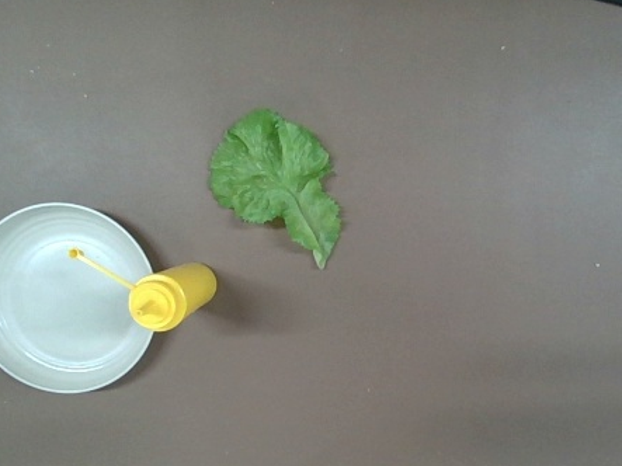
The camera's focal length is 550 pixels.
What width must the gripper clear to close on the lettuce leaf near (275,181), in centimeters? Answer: 10.4 cm
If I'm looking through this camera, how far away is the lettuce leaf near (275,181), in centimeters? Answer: 55.6 cm
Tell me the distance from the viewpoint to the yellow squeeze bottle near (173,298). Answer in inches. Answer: 17.0 in
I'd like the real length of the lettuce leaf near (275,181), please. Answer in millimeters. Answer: 146 mm
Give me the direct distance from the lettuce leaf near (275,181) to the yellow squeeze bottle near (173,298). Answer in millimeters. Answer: 185 mm
